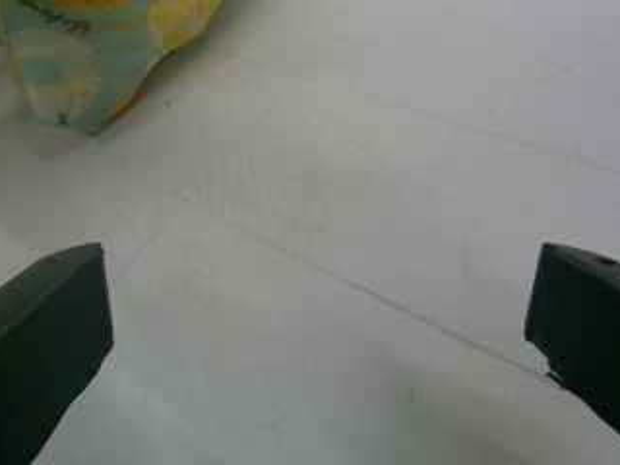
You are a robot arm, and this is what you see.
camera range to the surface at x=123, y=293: 15 cm.
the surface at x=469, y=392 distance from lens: 13 cm.
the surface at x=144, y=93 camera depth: 22 cm.
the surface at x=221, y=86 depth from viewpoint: 21 cm.
